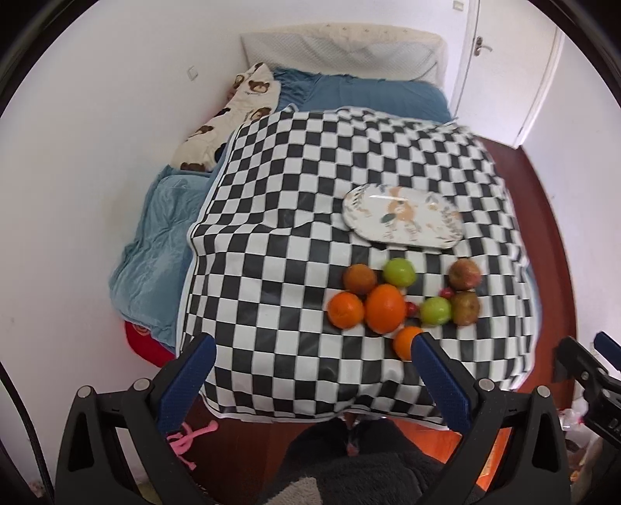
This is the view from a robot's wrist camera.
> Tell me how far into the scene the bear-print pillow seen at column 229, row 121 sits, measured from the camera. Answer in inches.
Along the camera's viewing axis, the bear-print pillow seen at column 229, row 121 is 45.9 inches out.
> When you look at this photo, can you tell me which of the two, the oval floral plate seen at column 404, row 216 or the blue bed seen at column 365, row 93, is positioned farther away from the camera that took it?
Out of the oval floral plate seen at column 404, row 216 and the blue bed seen at column 365, row 93, the one further from the camera is the blue bed.
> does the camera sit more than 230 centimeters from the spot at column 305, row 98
no
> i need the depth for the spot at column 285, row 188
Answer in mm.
Measured from the camera, the spot at column 285, row 188 is 508 millimeters away.
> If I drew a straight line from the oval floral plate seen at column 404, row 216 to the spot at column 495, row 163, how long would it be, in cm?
In the real scene, the oval floral plate seen at column 404, row 216 and the spot at column 495, row 163 are separated by 194.6 centimeters, point to point.
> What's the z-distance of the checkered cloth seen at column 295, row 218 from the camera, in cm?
The depth of the checkered cloth seen at column 295, row 218 is 49.4 centimeters.
